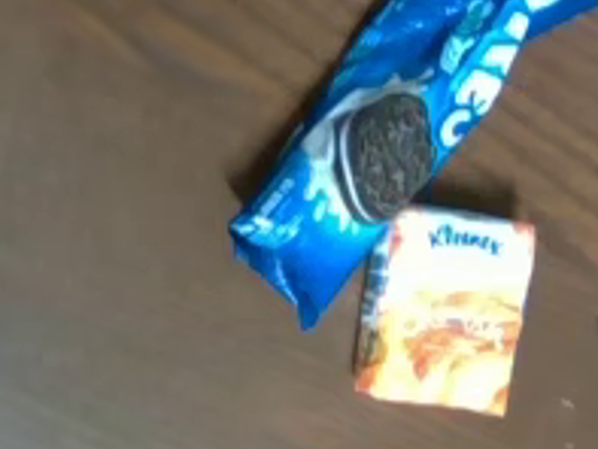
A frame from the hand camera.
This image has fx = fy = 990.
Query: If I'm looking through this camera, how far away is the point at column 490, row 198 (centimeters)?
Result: 42.1
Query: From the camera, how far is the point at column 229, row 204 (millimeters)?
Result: 382
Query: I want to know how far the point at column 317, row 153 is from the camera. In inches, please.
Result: 14.1
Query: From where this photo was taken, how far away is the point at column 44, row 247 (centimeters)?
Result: 35.8
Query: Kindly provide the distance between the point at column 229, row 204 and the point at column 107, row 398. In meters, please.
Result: 0.087
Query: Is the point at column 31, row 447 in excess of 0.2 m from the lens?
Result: Yes.
